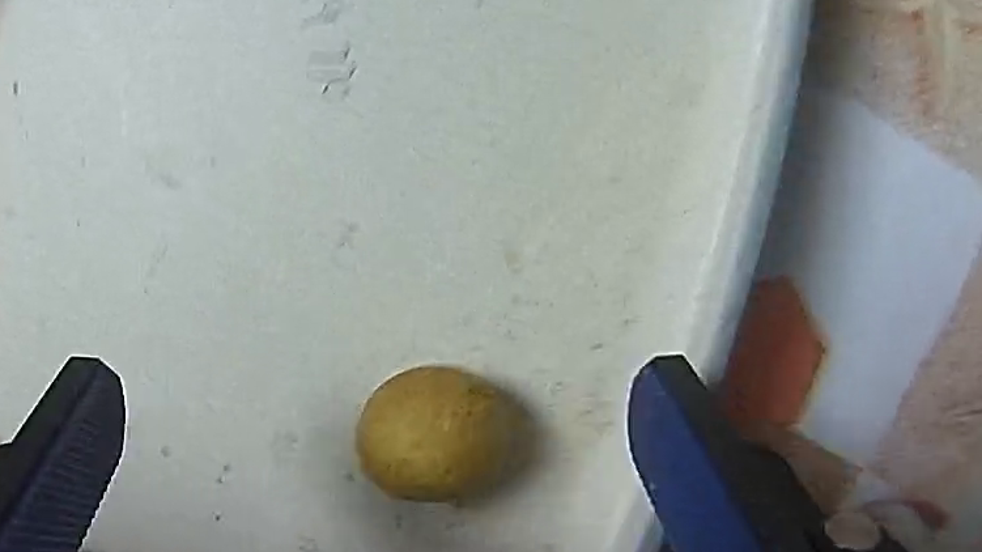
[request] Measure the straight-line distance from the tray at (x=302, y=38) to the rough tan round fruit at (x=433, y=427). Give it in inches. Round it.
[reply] about 3 in
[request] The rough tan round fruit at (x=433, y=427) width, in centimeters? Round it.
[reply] about 3 cm
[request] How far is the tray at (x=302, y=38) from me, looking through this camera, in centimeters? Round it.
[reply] about 17 cm
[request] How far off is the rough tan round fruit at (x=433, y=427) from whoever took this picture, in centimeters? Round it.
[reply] about 13 cm
